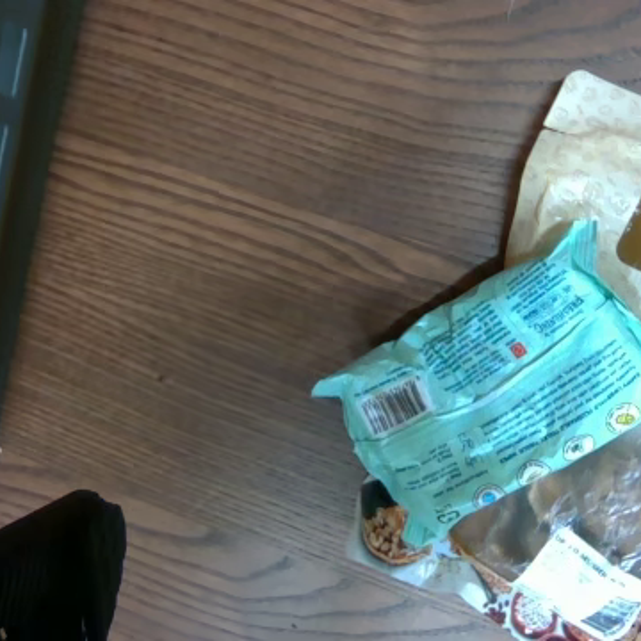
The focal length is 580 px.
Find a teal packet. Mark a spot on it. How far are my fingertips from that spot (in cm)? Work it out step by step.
Where the fingertips would meet: at (386, 527), depth ≈ 9.5 cm
Teal packet: at (526, 373), depth ≈ 21.5 cm
Forward = object depth − fingertip depth = 21.5 − 9.5 = 12.0 cm
Right of the fingertips ≈ 5.1 cm
Down from the fingertips ≈ -1.5 cm
Straight-line distance = √(forward² + right² + down²) = √(12.0² + 5.1² + (-1.5)²) = 13.1 cm
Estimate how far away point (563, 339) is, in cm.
20.7
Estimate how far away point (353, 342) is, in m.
0.264
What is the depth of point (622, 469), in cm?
21.9
